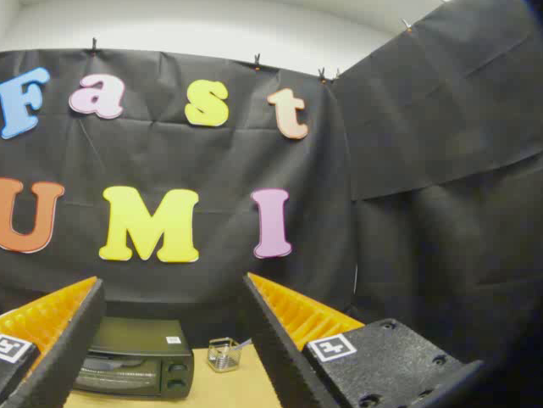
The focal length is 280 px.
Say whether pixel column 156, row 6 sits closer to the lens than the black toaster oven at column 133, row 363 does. nope
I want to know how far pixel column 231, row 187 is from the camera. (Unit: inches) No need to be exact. 43 inches
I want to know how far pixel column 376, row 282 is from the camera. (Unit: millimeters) 1060 millimeters
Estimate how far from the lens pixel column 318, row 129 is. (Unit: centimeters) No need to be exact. 130 centimeters
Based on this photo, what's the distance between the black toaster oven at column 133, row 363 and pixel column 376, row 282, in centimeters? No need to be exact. 95 centimeters
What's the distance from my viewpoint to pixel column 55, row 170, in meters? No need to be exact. 0.79 meters
